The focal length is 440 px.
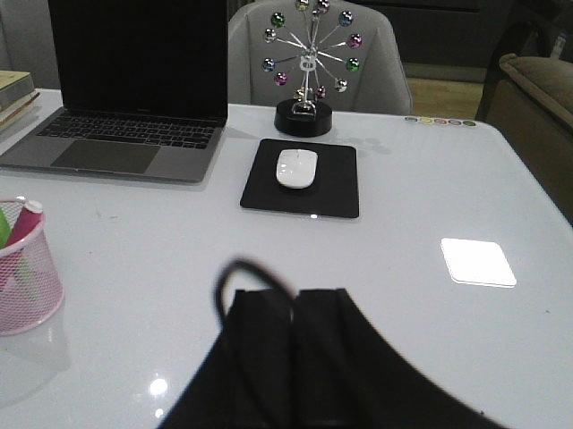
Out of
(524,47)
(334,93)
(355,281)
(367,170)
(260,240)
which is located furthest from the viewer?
(524,47)

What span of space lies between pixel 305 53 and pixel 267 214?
0.322 metres

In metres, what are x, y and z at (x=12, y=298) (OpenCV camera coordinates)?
(-0.240, 0.083, 0.394)

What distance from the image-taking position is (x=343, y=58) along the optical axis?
97.3 cm

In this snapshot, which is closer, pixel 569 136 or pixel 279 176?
pixel 279 176

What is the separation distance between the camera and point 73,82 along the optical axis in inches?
31.03

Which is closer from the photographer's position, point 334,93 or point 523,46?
point 334,93

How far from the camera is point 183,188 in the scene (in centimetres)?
62.7

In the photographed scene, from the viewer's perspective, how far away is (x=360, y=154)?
29.01 inches

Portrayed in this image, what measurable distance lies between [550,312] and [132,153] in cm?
58.8

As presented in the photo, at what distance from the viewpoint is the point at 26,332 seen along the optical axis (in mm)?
418

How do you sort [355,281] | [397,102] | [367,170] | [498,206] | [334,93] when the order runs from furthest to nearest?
[334,93] > [397,102] > [367,170] > [498,206] > [355,281]

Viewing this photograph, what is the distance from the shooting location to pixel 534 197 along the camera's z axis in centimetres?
65.4

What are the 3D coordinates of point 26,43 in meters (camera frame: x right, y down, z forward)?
(-0.637, -0.399, 1.101)

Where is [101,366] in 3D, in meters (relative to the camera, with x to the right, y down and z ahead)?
(-0.160, 0.143, 0.392)

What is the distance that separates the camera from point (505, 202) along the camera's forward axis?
2.090ft

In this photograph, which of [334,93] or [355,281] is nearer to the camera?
[355,281]

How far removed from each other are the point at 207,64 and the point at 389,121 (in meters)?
0.352

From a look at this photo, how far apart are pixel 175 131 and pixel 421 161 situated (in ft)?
1.354

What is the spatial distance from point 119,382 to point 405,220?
392mm

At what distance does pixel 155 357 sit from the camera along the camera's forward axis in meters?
0.401

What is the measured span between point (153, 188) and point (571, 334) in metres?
0.528

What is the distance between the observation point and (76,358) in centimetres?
39.7
